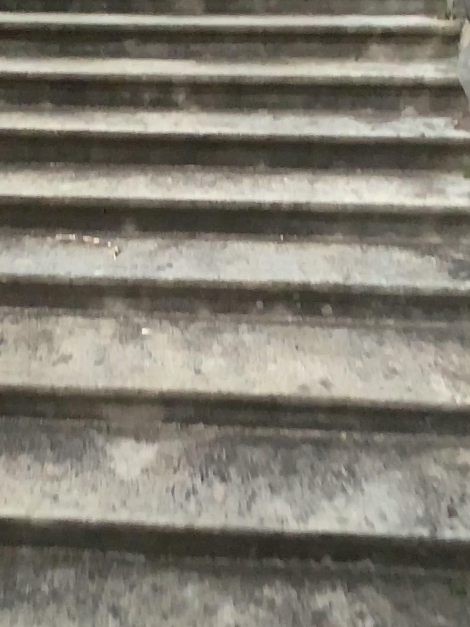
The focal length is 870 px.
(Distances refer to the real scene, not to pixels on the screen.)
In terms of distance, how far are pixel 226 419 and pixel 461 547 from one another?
0.65 meters

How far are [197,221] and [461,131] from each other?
972mm

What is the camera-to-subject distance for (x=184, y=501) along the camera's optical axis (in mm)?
2021

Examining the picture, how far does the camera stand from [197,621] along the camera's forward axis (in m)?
1.86

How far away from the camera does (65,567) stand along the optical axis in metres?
2.00

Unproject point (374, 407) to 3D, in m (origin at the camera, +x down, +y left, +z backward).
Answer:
(0.24, -0.35, -2.25)

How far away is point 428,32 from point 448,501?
2189mm

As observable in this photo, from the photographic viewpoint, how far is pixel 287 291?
255cm

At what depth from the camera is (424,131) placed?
9.79 ft

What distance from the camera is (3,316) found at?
2.50 metres

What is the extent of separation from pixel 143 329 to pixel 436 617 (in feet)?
3.45

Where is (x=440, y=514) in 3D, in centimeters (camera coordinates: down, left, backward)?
(45, -46, -202)

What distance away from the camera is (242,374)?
229cm

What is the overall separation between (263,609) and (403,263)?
113cm

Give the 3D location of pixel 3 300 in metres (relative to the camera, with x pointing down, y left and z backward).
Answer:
(-0.04, 0.68, -2.56)

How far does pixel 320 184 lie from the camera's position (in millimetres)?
2881

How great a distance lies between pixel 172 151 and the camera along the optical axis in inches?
119
